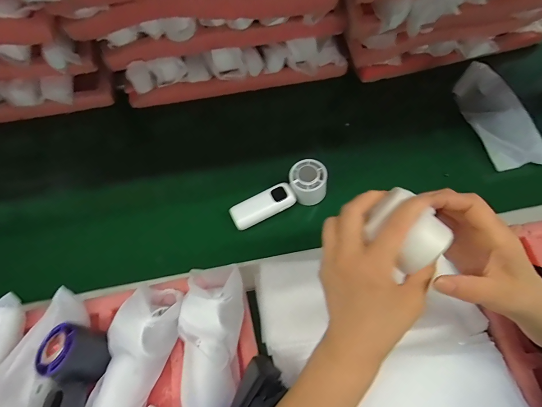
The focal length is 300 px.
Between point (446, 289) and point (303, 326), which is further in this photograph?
point (303, 326)

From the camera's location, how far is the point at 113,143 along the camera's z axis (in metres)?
0.672

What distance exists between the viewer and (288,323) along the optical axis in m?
0.371

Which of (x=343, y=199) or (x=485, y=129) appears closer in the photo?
(x=485, y=129)

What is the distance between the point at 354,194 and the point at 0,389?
68.5 cm

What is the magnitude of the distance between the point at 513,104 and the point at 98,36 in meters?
0.698

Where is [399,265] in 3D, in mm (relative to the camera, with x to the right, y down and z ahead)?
(110, 53, 252)

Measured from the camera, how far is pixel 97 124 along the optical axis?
63.7 cm

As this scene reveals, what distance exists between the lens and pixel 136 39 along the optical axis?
51.9 cm

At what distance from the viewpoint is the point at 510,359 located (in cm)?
34.7

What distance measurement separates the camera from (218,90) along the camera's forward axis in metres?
0.588

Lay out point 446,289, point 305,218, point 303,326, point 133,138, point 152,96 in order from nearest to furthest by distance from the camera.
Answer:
point 446,289 → point 303,326 → point 305,218 → point 152,96 → point 133,138

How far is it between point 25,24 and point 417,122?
0.704 metres

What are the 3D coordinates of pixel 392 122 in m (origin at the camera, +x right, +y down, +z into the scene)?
(0.270, -0.180, 0.669)

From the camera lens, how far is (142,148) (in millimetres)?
711

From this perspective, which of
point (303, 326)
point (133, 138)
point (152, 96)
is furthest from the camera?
point (133, 138)

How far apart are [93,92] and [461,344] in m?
0.718

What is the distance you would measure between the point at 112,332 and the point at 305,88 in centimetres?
59.2

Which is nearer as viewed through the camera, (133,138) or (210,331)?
(210,331)

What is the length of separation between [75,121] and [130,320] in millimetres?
492

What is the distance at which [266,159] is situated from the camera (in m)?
0.778

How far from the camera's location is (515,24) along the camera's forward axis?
601 mm

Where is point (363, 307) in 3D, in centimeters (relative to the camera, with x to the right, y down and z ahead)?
(7.4, 8.3, 23.4)
